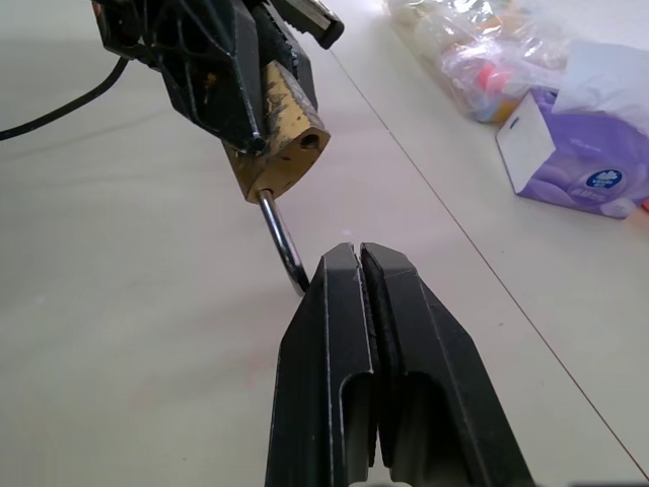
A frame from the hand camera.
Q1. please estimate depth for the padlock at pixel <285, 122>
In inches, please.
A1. around 3.8in

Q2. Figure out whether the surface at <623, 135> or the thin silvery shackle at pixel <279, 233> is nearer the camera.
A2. the thin silvery shackle at pixel <279, 233>

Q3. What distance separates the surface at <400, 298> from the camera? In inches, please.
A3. around 2.8in

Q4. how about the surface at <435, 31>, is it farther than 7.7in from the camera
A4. yes

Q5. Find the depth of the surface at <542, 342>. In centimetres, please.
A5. around 26.4cm

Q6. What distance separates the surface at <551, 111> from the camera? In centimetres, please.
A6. around 33.5cm

